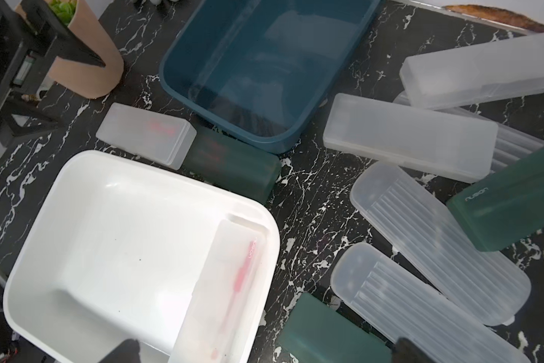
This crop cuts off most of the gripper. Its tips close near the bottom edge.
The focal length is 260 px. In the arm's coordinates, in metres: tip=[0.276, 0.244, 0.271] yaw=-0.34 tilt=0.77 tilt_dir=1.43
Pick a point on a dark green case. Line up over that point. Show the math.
Dark green case: at (235, 164)
Where the gripper would land: (303, 307)
Error right in the image ~ -0.093 m
Error up in the image ~ 0.183 m
Image right, in the arm's axes = (cos(yaw), sin(yaw)) = (cos(-0.34), sin(-0.34)) = (0.943, -0.333)
Image up, in the arm's axes = (-sin(yaw), cos(yaw)) = (0.333, 0.943)
Move = error right * image right + error up * image up = -0.093 * (0.943, -0.333) + 0.183 * (0.333, 0.943) = (-0.027, 0.204) m
Goal = tip + move = (0.276, 0.244) + (-0.027, 0.204) = (0.249, 0.448) m
Length of the move = sqrt((-0.027)**2 + 0.204**2) = 0.206 m
Lined up before moving (within 0.02 m)? 0.206 >= 0.02, so no
